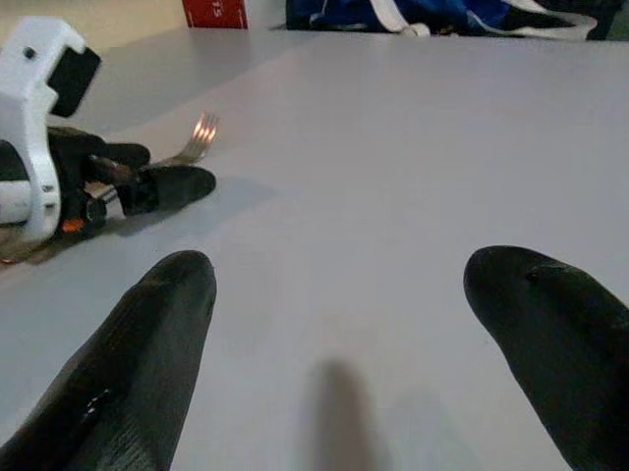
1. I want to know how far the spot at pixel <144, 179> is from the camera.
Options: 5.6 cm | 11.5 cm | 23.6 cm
23.6 cm
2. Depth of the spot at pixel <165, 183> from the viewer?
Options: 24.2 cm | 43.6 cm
24.2 cm
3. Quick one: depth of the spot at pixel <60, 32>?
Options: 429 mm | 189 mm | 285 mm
189 mm
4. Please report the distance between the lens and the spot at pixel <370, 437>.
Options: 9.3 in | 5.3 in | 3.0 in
5.3 in
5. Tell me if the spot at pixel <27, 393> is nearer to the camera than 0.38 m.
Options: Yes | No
Yes
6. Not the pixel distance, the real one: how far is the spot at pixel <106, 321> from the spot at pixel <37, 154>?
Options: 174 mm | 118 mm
174 mm
